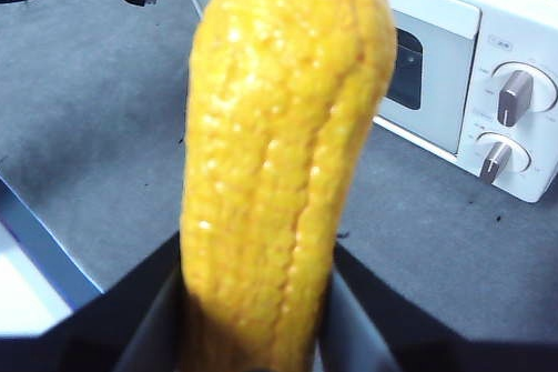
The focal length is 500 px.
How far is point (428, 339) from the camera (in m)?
0.081
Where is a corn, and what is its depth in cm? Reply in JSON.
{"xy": [277, 181], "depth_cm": 8.7}
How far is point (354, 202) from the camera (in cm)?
44.3
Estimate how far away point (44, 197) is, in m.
0.528
